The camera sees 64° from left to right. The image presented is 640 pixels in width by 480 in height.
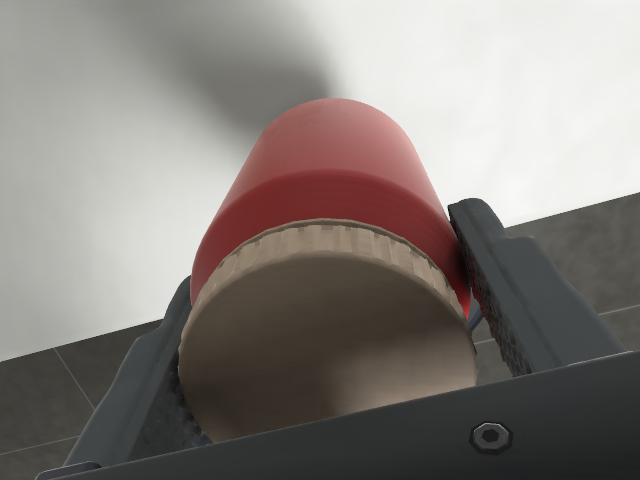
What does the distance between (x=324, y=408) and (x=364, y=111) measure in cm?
11.6

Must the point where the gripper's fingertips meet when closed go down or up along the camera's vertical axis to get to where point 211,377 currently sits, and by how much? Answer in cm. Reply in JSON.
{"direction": "down", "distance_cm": 2.2}

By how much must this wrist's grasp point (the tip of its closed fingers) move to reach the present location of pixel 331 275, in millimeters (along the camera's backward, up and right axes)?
(57, 1, -2)

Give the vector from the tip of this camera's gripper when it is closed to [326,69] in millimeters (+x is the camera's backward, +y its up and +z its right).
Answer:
(-117, 98, -1)

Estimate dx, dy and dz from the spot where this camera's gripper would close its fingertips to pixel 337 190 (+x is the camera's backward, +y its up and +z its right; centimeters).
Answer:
(3.6, 1.9, 0.0)

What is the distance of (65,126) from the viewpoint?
289 millimetres

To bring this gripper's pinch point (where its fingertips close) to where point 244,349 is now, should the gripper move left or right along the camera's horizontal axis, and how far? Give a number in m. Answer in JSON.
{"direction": "left", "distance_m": 0.020}

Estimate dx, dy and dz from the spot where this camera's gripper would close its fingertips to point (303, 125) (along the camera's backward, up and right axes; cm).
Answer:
(-1.4, 4.5, -1.0)

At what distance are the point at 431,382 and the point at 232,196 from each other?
6.8cm

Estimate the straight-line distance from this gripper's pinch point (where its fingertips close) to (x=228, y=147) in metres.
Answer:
0.159

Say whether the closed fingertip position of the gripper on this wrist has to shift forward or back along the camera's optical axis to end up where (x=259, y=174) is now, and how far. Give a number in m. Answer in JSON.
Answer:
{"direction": "back", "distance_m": 0.020}

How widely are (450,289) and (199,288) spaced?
0.062 metres

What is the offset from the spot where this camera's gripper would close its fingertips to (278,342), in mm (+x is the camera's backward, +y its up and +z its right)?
(49, -13, -13)

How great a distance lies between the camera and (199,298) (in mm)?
109

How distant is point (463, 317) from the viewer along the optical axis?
0.109 metres

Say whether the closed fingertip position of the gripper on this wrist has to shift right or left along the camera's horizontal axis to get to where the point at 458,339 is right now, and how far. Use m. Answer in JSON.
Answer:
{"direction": "right", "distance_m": 0.024}

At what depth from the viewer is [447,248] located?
126 millimetres

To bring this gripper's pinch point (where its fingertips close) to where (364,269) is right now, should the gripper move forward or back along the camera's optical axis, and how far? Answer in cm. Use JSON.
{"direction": "back", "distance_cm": 5.8}

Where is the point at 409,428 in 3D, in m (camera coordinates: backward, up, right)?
(-0.062, -0.023, 0.011)

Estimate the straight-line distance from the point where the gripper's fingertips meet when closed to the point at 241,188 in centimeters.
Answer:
3.9
